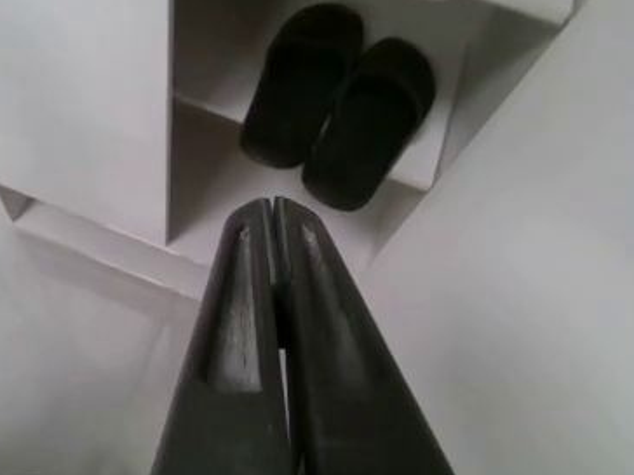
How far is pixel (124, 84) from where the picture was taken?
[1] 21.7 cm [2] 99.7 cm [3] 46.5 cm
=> [3]
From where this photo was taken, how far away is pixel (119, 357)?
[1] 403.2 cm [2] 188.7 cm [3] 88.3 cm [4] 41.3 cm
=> [3]
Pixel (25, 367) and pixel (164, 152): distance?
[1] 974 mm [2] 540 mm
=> [2]
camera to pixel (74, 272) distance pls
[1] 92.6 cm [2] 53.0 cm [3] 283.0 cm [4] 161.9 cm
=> [1]
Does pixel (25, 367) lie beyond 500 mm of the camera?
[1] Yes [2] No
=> [1]
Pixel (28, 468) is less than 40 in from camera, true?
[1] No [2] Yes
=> [2]
